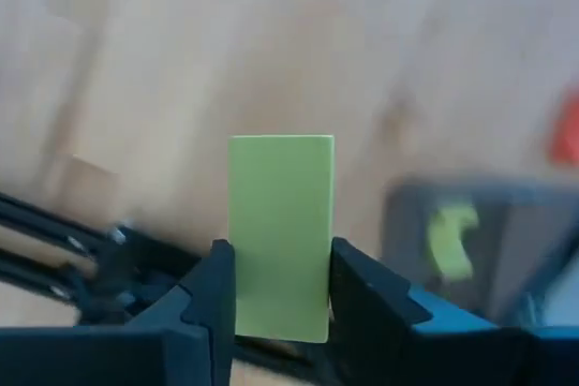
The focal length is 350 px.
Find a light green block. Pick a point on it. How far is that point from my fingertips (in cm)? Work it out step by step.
Where the fingertips would meet: at (279, 257), depth ≈ 11.0 cm
Light green block: at (281, 165), depth ≈ 8.5 cm
Ahead = object depth - fingertip depth = 8.5 - 11.0 = -2.5 cm
Right of the fingertips ≈ -0.2 cm
Down from the fingertips ≈ -2.7 cm
Straight-line distance = √(ahead² + right² + down²) = √((-2.5)² + (-0.2)² + (-2.7)²) = 3.7 cm
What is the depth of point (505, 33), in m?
0.29
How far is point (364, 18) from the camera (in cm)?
28.0
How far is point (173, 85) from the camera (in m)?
0.29
